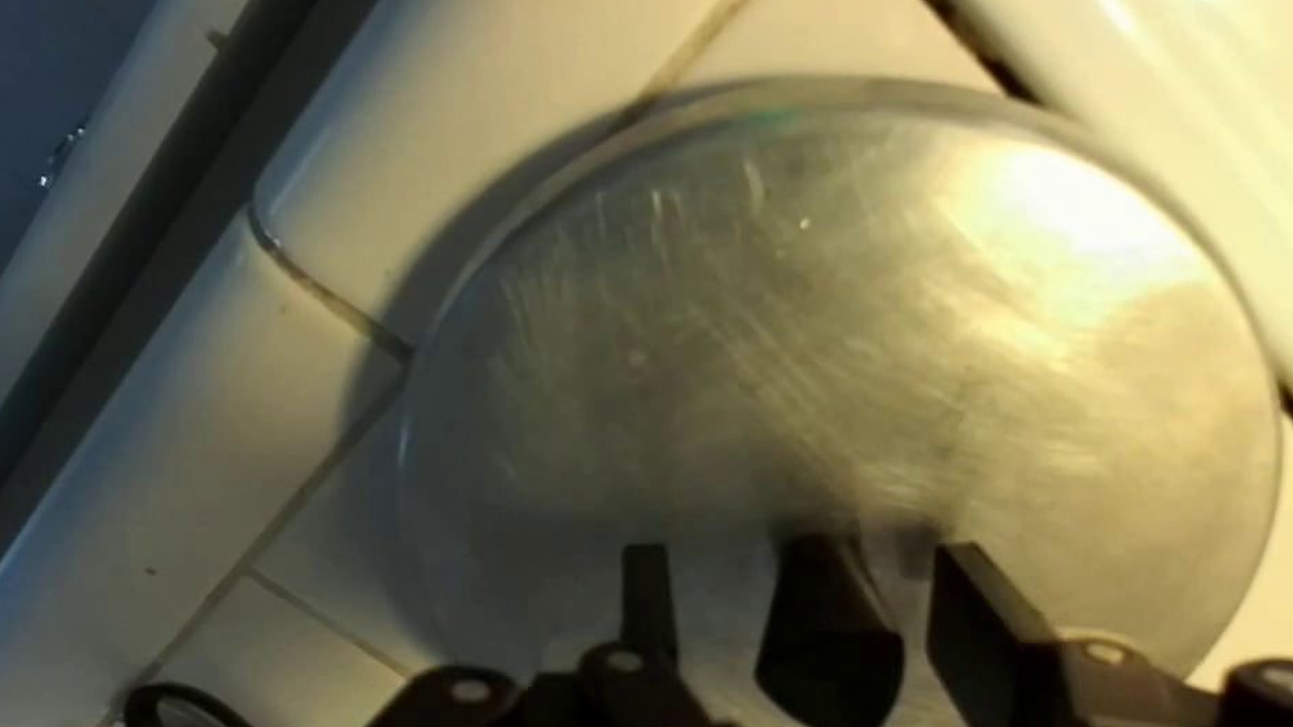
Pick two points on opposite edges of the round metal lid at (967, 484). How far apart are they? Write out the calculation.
True size ≈ 14.2 cm
Edges: (472, 266), (1236, 603)
Apparent size = √((1236 - 472)² + (603 - 266)²) = 835 px
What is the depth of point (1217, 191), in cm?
16.5
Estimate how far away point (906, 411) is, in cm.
15.7
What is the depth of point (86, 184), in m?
0.231
